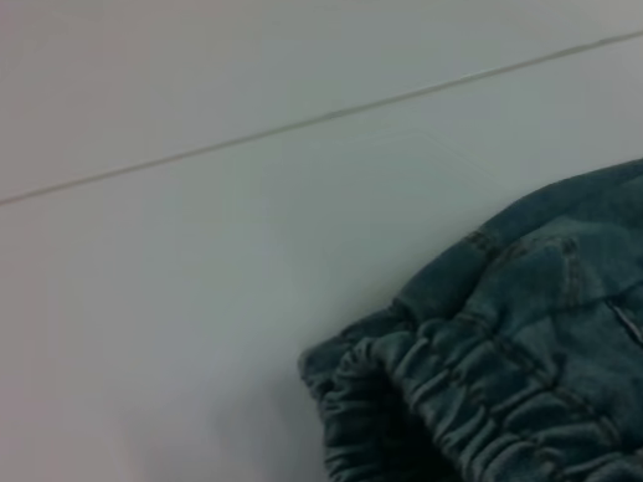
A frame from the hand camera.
Does the spot at pixel (251, 436) sit beyond the 30 centimetres mark from the camera?
Answer:
no
Depth estimate for the spot at pixel (521, 24), please. Round it. Write numbers in words.
Answer:
forty-three centimetres
What is the depth value of the spot at pixel (211, 14)? Round it. Write numbers in words.
Answer:
forty-two centimetres
What is the depth value of the spot at pixel (345, 199)? Round it. Write numbers in words.
Answer:
thirty-three centimetres
Along the viewing direction, how far away is the spot at pixel (193, 339)? Round it. Write numbers in words.
Answer:
twenty-eight centimetres
Checking: how far is the spot at pixel (538, 6) from my camera right now? Round it. Write numbers in words.
Answer:
forty-five centimetres
